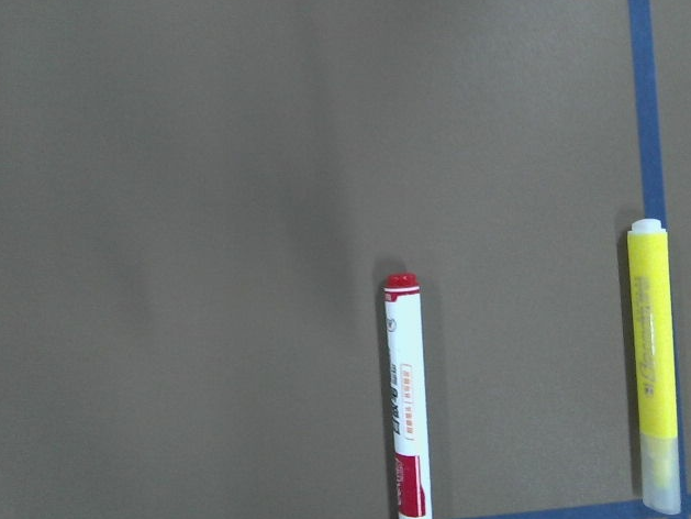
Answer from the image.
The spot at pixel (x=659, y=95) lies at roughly 223mm from the camera.
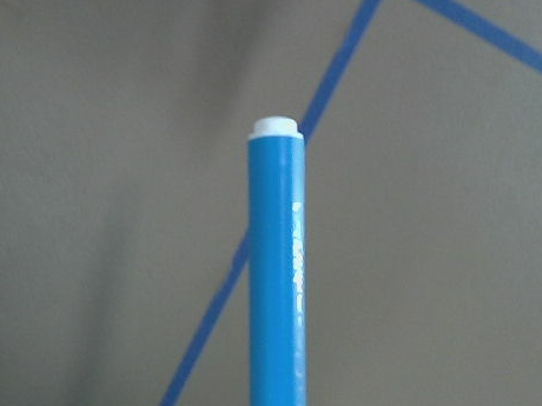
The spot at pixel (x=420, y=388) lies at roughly 417mm from the camera.
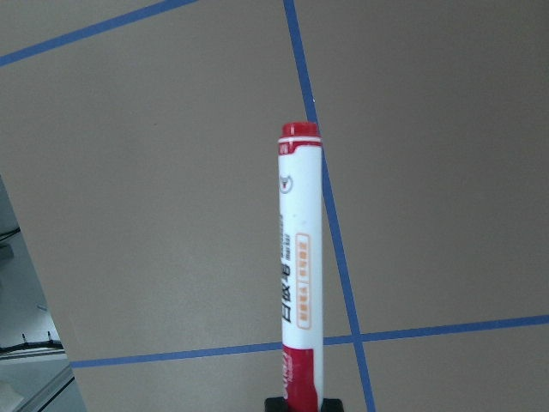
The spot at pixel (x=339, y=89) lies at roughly 401mm from the camera.
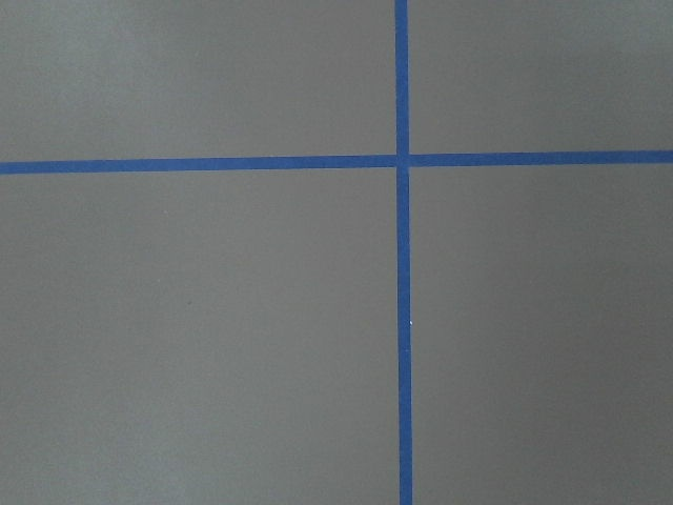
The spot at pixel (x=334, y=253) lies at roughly 390mm from the camera.
